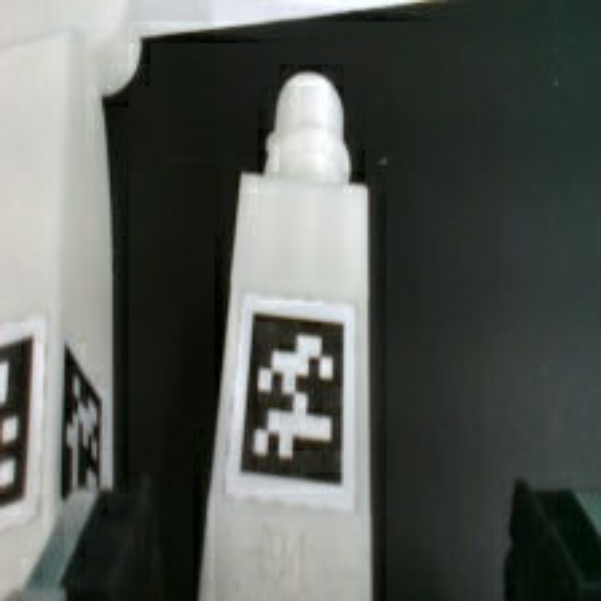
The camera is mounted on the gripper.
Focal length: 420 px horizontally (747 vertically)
(1) I'd like the distance from the camera to point (x=336, y=232). Answer in cm. A rough figure will do.
Solution: 10 centimetres
(2) Tell me the distance between point (x=473, y=489) and point (x=516, y=414). Answer in cm. A rough figure will do.
Solution: 2 centimetres
(3) Distance of point (x=368, y=28) relative to point (x=572, y=205)? Answer in cm. A rough figure will do.
Solution: 8 centimetres
(4) Need depth of point (x=105, y=178) from the camera. Answer in cm. A rough figure will do.
Solution: 13 centimetres
(5) What depth does the camera see point (x=368, y=28) at? Answer in cm. A rough figure will do.
Solution: 16 centimetres
(6) If I'm looking through this camera, how far away is point (x=572, y=205)? Answer in cm. A rough figure will do.
Solution: 14 centimetres
(7) the depth at point (x=516, y=414)? Answer in cm. A rough figure will do.
Solution: 12 centimetres
